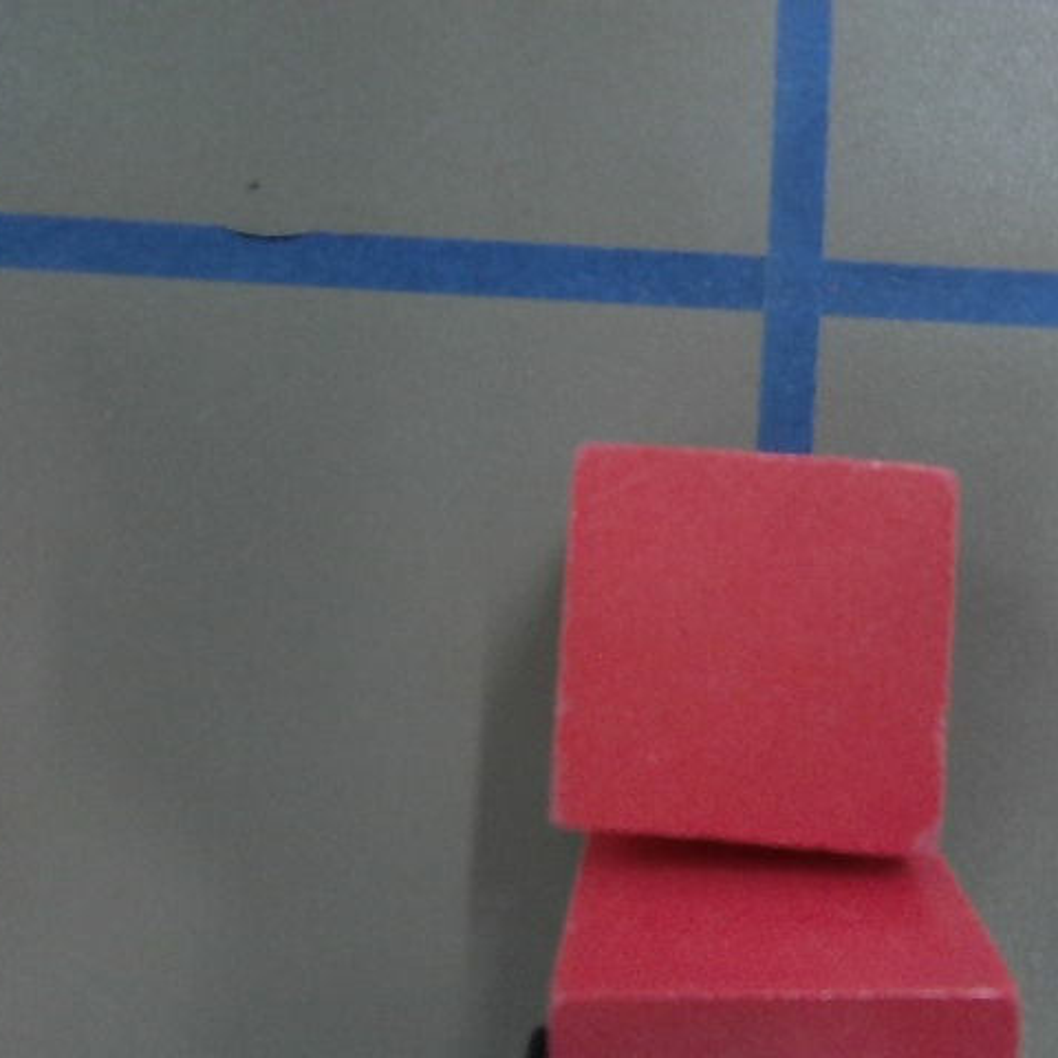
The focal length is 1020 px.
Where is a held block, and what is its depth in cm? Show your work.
Location: (774, 951)
Endpoints: (560, 947), (995, 947)
Size in the image = 995 - 560 = 435 px
Real size ≈ 5.0 cm
Depth = focal length × real size / size in the image = 1020 × 5.0 / 435 = 11.7 cm
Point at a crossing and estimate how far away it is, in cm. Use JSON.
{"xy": [799, 278], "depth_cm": 18.2}
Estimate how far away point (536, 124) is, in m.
0.184
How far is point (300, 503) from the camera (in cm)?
18.4
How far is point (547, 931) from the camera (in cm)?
18.1
